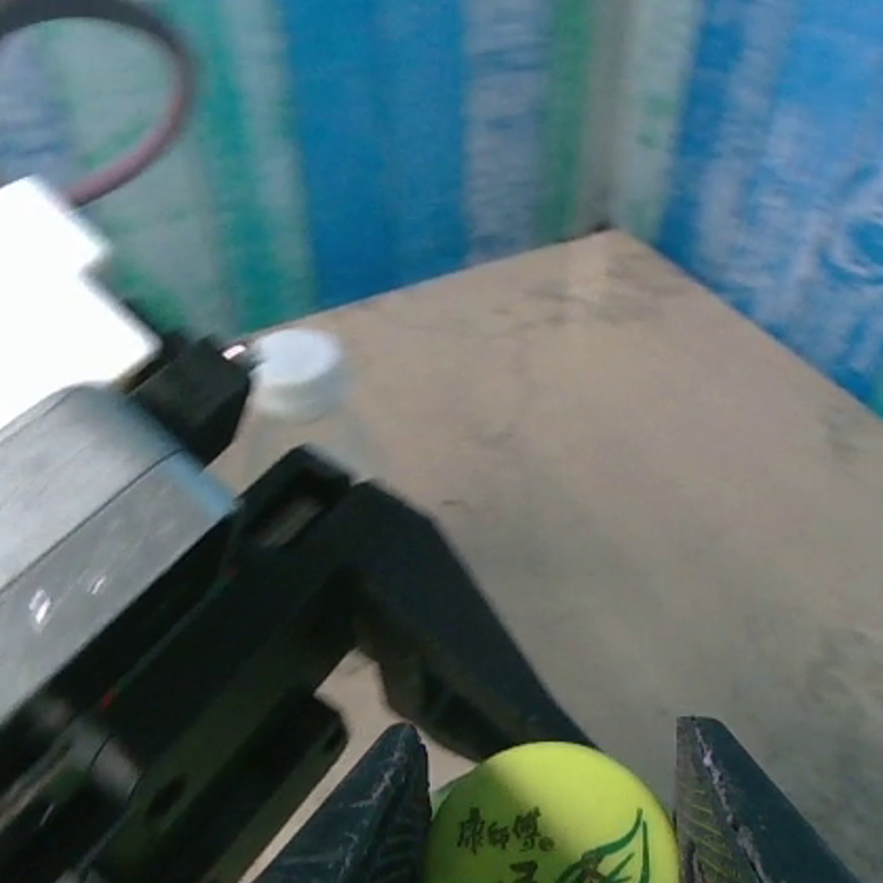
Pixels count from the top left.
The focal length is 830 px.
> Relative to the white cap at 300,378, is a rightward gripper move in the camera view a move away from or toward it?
Away from
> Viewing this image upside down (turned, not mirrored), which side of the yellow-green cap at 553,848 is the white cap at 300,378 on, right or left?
Right
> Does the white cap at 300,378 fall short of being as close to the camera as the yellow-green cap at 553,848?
Yes
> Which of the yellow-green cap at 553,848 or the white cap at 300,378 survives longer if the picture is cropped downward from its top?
The yellow-green cap
